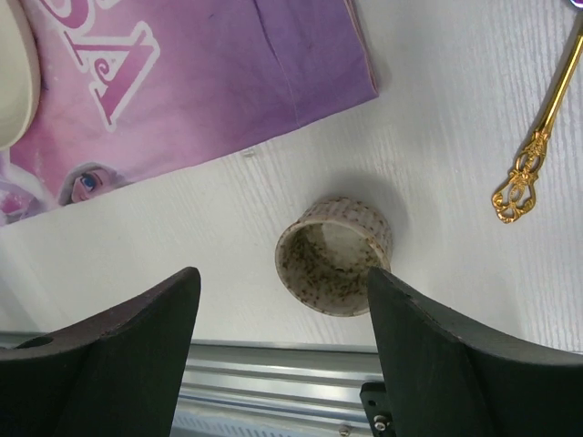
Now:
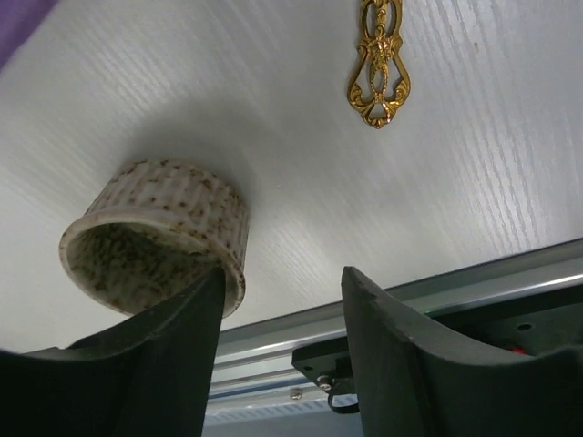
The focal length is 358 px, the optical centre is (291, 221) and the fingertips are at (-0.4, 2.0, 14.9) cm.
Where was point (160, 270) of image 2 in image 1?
[314, 272]
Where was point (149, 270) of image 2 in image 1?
[308, 270]
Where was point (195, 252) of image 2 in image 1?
[341, 268]
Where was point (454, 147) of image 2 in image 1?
[552, 251]
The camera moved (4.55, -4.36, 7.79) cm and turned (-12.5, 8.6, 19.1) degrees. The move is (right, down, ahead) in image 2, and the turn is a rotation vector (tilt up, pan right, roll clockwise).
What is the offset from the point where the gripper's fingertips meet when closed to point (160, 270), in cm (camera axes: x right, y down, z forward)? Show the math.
Match in image 1: (314, 272)
Lens distortion: small
Without the rotation = (314, 272) rotated by (12.5, -8.6, -19.1) degrees = (263, 193)
Shift in x = 263 - 160 = 103 px
Pixels from centre = 263 - 291 = -28 px
Depth = (focal length * move right - pixels from centre * move ahead) / shift = (358 * 4.55 - (-28) * 7.79) / 103 = (1628.9 - (-218.12)) / 103 = 1847.02 / 103 = 17.9 cm
Right of the camera = (x - centre x) * depth / focal length = (160 - 291) * 17.9 / 358 = -6.5 cm
Down from the camera = (y - centre y) * depth / focal length = (270 - 221) * 17.9 / 358 = 2.4 cm
From the fingertips = (right, down, depth) - fingertips = (-6.5, 2.4, 17.9) - (-0.4, 2.0, 14.9) = (-6.1, 0.4, 3.0) cm
Would the fingertips close on that exact spot? no
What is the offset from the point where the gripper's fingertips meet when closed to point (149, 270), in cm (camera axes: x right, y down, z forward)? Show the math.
Match in image 1: (308, 270)
Lens distortion: small
Without the rotation = (308, 270) rotated by (12.5, -8.6, -19.1) degrees = (257, 194)
Shift in x = 257 - 149 = 108 px
Pixels from centre = 257 - 291 = -34 px
Depth = (focal length * move right - pixels from centre * move ahead) / shift = (358 * 4.55 - (-34) * 7.79) / 108 = (1628.9 - (-264.86)) / 108 = 1893.76 / 108 = 17.5 cm
Right of the camera = (x - centre x) * depth / focal length = (149 - 291) * 17.5 / 358 = -6.9 cm
Down from the camera = (y - centre y) * depth / focal length = (270 - 221) * 17.5 / 358 = 2.4 cm
From the fingertips = (right, down, depth) - fingertips = (-6.9, 2.4, 17.5) - (-0.4, 2.0, 14.9) = (-6.5, 0.4, 2.6) cm
Would the fingertips close on that exact spot? no
